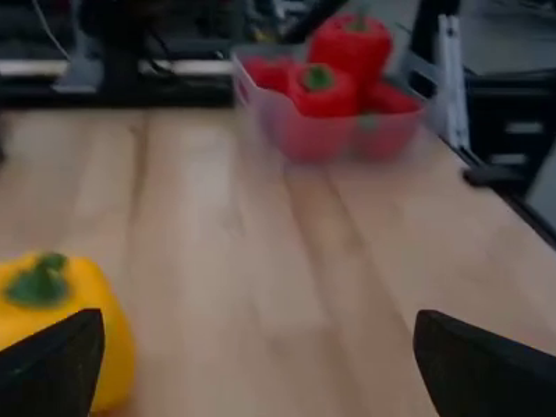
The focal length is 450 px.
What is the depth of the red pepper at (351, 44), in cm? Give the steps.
Physical size ≈ 6.9 cm
Edge pixels: (320, 29), (385, 62)
Apparent size = √((385 − 320)² + (62 − 29)²) = 73 px
Distance = focal length × physical size ÷ apparent size = 450 × 6.9 ÷ 73 = 42.5 cm
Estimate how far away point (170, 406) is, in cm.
23.8
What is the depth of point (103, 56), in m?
0.515
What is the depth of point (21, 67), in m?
0.595
